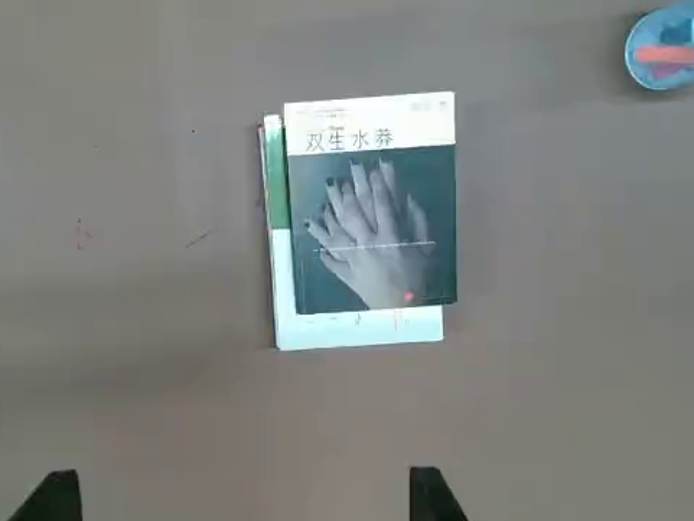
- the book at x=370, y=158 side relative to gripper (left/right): Right.
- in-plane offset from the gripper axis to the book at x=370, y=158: 9 centimeters to the right / 12 centimeters up.
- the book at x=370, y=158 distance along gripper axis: 41 centimeters.
